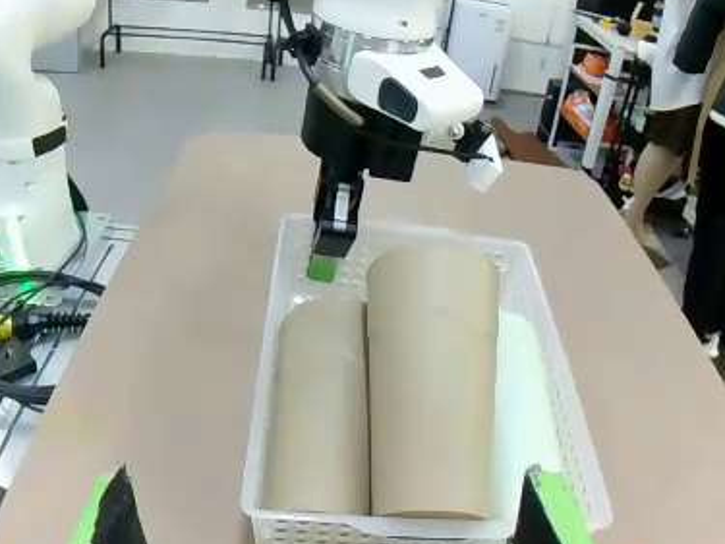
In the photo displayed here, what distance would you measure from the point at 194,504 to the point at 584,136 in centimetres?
294.8

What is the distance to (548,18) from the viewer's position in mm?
3882

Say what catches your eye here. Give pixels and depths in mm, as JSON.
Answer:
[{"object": "basket", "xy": [383, 535], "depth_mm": 366}]

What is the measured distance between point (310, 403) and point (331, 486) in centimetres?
5.4

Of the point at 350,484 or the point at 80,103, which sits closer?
the point at 350,484

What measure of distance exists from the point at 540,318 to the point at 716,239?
62.05 inches

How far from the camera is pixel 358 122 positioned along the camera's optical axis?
0.456m

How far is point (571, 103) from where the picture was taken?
3156 mm

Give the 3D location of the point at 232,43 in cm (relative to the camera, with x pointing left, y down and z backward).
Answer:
(73.8, -132.1, -386.5)

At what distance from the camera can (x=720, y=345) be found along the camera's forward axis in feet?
6.959

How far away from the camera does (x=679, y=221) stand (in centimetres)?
286.9

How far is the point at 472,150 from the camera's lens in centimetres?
47.3

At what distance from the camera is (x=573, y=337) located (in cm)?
64.6

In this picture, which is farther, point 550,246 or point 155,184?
point 155,184

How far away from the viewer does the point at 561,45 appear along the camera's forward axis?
3960 millimetres

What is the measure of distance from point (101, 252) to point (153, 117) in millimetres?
2394

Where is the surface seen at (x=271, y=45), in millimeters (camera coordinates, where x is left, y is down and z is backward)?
(506, -1284, -3819)

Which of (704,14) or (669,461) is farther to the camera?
(704,14)
